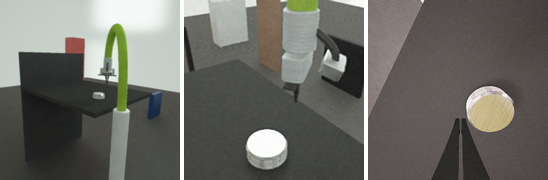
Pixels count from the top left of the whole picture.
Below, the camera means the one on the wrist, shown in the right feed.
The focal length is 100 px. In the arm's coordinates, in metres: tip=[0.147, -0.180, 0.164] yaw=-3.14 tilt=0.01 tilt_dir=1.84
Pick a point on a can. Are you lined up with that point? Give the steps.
Can: pixel (490, 109)
Spot straight below the gripper: (460, 83)
Gap right in the image ~ 0.051 m
Gap up in the image ~ -0.036 m
Image right, in the arm's axes = (cos(yaw), sin(yaw)) = (cos(-3.14), sin(-3.14)) = (-1.000, -0.002)
Image up, in the arm's axes = (-sin(yaw), cos(yaw)) = (0.002, -1.000)
Move = gap right * image right + gap up * image up = 0.051 * (-1.000, -0.002) + (-0.036) * (0.002, -1.000) = (-0.051, 0.036) m
Goal = tip + move = (0.147, -0.180) + (-0.051, 0.036) = (0.096, -0.144) m
Distance to move = sqrt((-0.051)**2 + 0.036**2) = 0.062 m
Lined up (within 0.02 m)? 0.062 >= 0.02, so no
